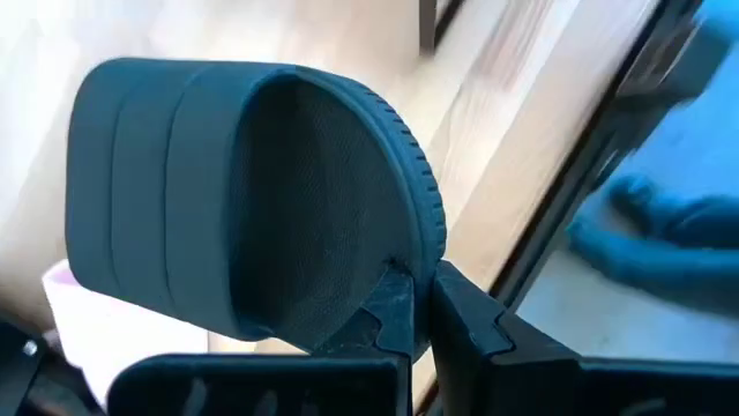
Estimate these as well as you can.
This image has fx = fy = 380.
distance from camera to the surface at (263,253): 5.2 inches
measured depth of the surface at (356,89): 4.2 inches
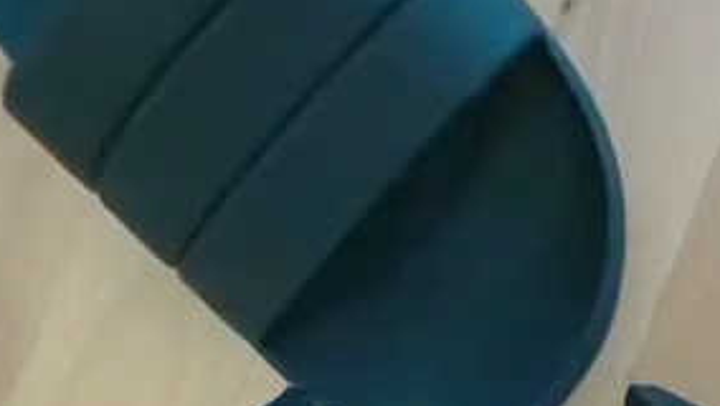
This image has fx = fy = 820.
distance from camera to the surface at (371,90): 6.2 inches
measured depth of the surface at (110,34): 6.5 inches
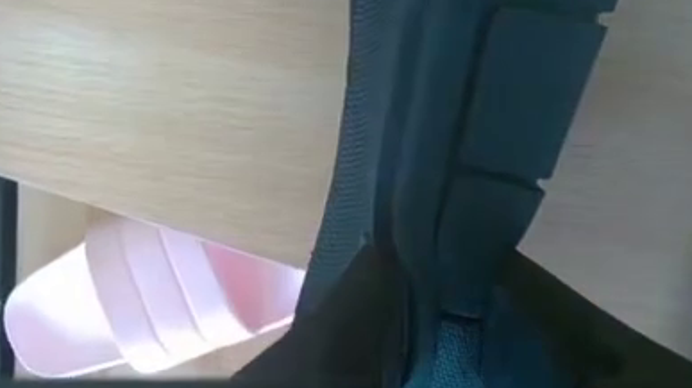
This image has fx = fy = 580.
distance from camera to the surface at (678,56): 5.4 inches
measured depth of the surface at (154,22): 6.9 inches
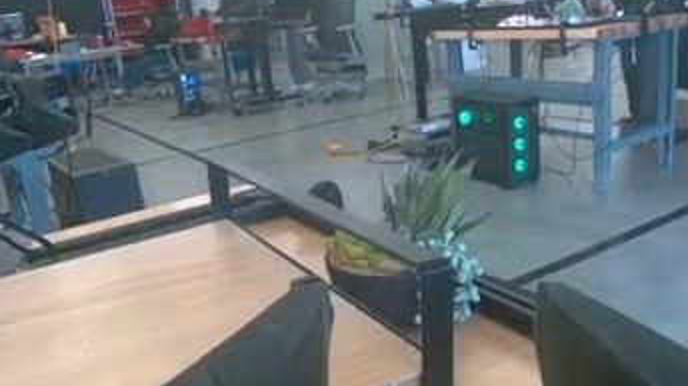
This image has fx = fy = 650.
distance from camera to the surface at (679,319): 78.7 inches
measured depth of the surface at (17,285): 12.2 inches
